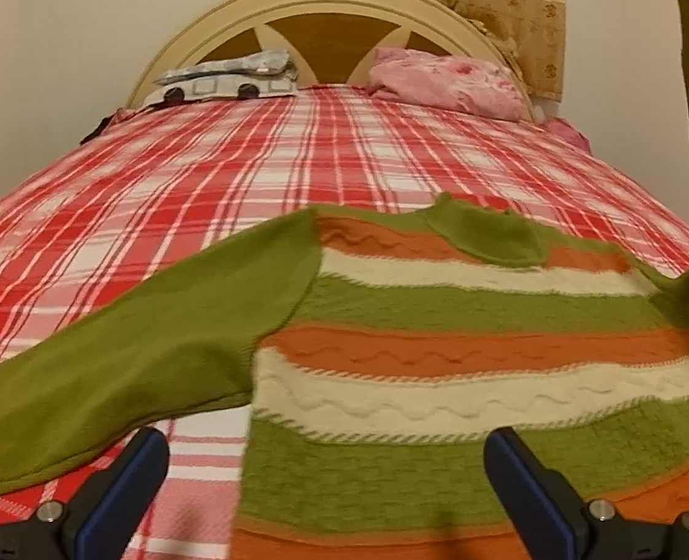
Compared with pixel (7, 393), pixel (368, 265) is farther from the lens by 5.3 in.
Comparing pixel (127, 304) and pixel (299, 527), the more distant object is pixel (127, 304).
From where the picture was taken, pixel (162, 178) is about 18.6 in away.
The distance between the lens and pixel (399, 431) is 6.7 in.
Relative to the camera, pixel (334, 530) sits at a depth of 5.0 in.
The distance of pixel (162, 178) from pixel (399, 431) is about 18.3 in.
